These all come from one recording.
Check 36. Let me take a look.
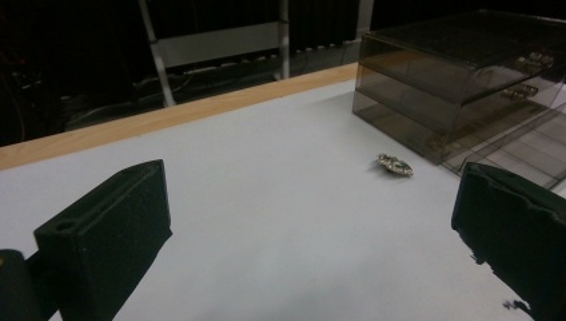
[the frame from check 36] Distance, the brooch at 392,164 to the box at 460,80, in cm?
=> 9.3 centimetres
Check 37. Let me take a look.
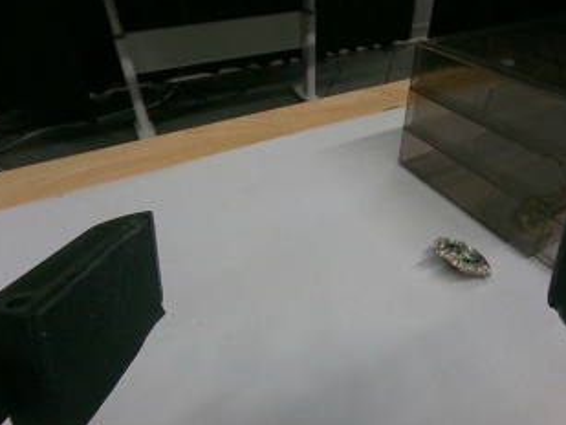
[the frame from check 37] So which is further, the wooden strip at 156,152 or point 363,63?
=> point 363,63
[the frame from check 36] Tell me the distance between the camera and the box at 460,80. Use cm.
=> 25.0 centimetres
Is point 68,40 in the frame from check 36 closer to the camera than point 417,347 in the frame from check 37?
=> no
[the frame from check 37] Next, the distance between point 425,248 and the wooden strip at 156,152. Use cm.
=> 27.2 centimetres
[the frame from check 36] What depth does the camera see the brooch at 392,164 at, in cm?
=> 28.8 centimetres
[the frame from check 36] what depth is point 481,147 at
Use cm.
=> 32.1 centimetres
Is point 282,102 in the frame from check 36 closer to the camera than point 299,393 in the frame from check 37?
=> no
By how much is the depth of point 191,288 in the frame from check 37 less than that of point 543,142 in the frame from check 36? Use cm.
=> 8.2 centimetres
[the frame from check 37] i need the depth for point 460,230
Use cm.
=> 27.0 centimetres
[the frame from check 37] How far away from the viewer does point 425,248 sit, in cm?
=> 25.9 centimetres
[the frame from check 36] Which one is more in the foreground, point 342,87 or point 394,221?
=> point 394,221
